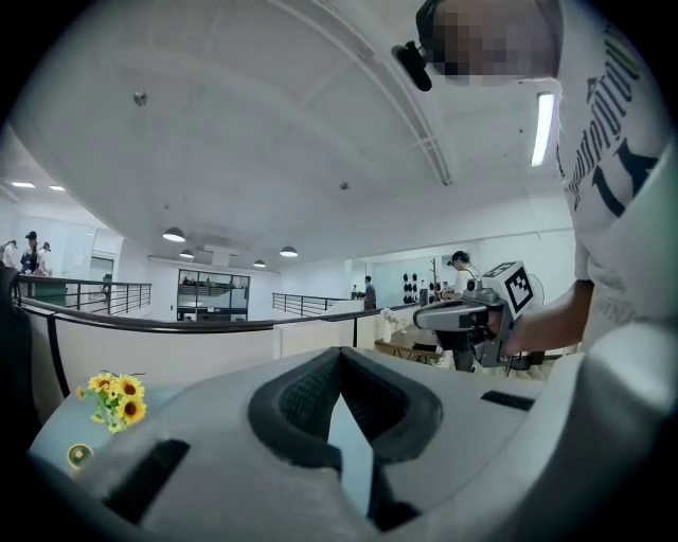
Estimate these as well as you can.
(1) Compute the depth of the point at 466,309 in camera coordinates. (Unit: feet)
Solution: It's about 0.7 feet away.
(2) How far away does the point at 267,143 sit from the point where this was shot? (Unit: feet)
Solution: About 7.3 feet from the camera.
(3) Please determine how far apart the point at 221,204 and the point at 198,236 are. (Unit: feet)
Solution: It's about 8.9 feet.
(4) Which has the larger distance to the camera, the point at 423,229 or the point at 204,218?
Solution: I'd go with the point at 204,218.
